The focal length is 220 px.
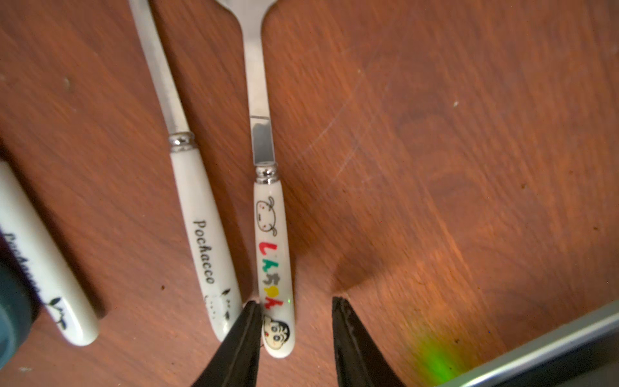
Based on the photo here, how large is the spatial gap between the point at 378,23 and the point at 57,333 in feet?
0.60

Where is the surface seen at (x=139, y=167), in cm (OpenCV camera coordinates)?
(-5.9, -0.8, 7.9)

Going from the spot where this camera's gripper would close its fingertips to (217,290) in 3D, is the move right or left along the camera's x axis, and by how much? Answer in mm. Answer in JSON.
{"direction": "left", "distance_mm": 32}

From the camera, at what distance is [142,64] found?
0.226 ft

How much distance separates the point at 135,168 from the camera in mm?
79

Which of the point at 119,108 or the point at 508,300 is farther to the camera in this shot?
the point at 508,300

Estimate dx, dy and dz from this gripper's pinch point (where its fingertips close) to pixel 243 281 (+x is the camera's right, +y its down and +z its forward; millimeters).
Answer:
(-26, -14, 0)

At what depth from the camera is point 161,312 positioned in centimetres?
10.0

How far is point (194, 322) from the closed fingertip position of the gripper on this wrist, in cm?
5.2

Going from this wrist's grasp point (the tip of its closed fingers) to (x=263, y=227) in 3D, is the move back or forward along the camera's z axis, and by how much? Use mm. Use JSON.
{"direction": "back", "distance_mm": 19}

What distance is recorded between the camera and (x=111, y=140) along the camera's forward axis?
76mm

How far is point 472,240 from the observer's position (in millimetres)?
92

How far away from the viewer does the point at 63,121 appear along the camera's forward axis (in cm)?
7.3

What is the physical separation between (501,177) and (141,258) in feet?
0.49

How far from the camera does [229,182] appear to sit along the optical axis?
8.1 centimetres

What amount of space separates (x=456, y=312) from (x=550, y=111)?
8.7cm

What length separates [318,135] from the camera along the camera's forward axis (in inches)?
3.03

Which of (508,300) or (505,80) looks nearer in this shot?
(505,80)

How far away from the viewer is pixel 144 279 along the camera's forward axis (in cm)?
9.4

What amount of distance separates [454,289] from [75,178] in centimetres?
16.2

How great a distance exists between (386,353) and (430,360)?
0.082 ft

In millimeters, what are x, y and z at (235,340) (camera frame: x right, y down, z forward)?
(-22, 46, 71)

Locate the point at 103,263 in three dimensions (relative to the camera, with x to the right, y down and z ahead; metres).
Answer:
(-0.083, 0.029, 0.091)

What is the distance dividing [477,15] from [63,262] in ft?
0.56
